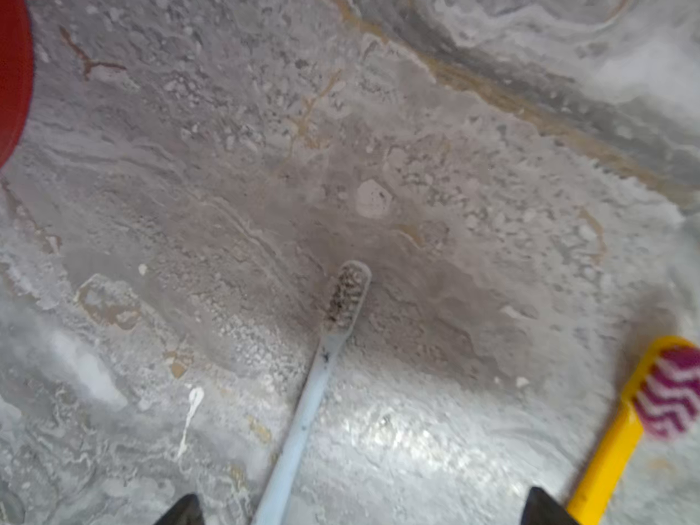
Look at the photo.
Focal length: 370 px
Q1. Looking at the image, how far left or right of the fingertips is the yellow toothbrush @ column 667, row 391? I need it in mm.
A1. right 80

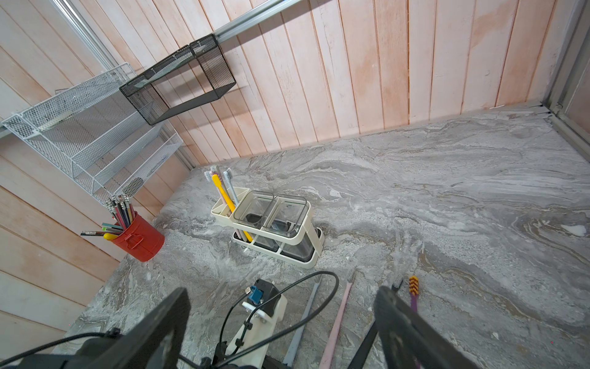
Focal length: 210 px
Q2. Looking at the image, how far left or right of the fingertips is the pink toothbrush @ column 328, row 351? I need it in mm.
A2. right 68

